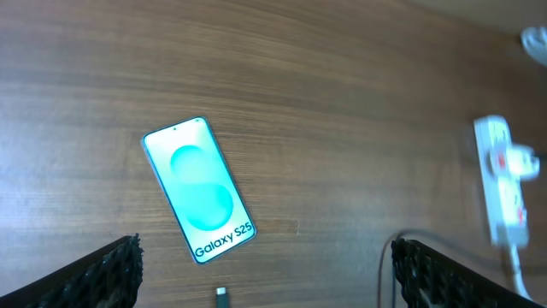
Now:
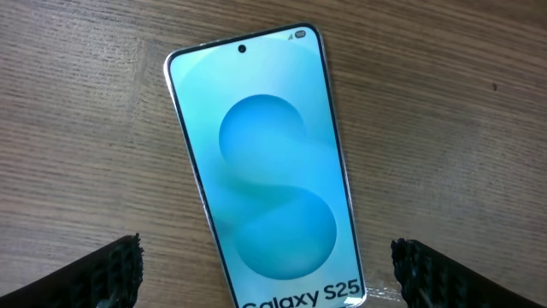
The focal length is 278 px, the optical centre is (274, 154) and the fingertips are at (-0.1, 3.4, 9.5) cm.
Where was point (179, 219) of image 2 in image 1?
[154, 212]
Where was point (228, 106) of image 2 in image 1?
[172, 152]
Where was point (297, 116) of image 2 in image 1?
[202, 152]
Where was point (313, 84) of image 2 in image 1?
[206, 138]
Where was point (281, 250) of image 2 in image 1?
[208, 214]
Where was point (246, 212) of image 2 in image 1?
[188, 199]
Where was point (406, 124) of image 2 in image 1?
[250, 149]
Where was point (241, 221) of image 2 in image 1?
[187, 204]
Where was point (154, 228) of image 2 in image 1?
[141, 220]
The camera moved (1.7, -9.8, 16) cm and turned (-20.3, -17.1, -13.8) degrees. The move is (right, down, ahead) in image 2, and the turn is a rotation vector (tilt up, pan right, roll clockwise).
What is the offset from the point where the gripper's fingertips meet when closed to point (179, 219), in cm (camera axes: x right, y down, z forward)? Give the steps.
Match in image 1: (154, 212)
Lens distortion: small
With the camera's turn undone = (154, 212) rotated by (20.3, 17.1, 13.8) degrees = (245, 93)
Disparity in y = 93 - 219 = -126 px
Pixels from centre = 93 - 154 = -61 px
Depth = (focal length * move down - pixels from centre * move ahead) / disparity = (278 * (-9.8) - (-61) * 16) / (-126) = (-2724.4 - (-976)) / (-126) = -1748.4 / (-126) = 13.9 cm
Right of the camera = (x - centre x) * depth / focal length = (179 - 274) * 13.9 / 278 = -4.8 cm
Down from the camera = (y - centre y) * depth / focal length = (219 - 154) * 13.9 / 278 = 3.2 cm
From the fingertips = (right, down, depth) - fingertips = (-4.8, 3.2, 13.9) - (-0.1, 3.4, 9.5) = (-4.7, -0.2, 4.4) cm
If I closed now, would that point be between the fingertips? no
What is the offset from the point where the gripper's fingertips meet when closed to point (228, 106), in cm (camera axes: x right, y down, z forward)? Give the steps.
Match in image 1: (172, 152)
Lens distortion: small
With the camera's turn undone = (172, 152) rotated by (20.3, 17.1, 13.8) degrees = (270, 37)
Disparity in y = 37 - 106 = -69 px
Pixels from centre = 37 - 154 = -117 px
Depth = (focal length * move down - pixels from centre * move ahead) / disparity = (278 * (-9.8) - (-117) * 16) / (-69) = (-2724.4 - (-1872)) / (-69) = -852.4 / (-69) = 12.4 cm
Right of the camera = (x - centre x) * depth / focal length = (228 - 274) * 12.4 / 278 = -2.1 cm
Down from the camera = (y - centre y) * depth / focal length = (106 - 154) * 12.4 / 278 = -2.1 cm
From the fingertips = (right, down, depth) - fingertips = (-2.1, -2.1, 12.4) - (-0.1, 3.4, 9.5) = (-2.0, -5.5, 2.9) cm
If I closed now, would that point be between the fingertips? no
